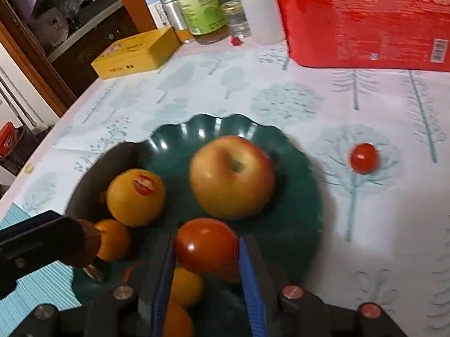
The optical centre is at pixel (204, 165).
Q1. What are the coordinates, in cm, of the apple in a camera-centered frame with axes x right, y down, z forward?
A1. (1.9, 0.2, 18.7)

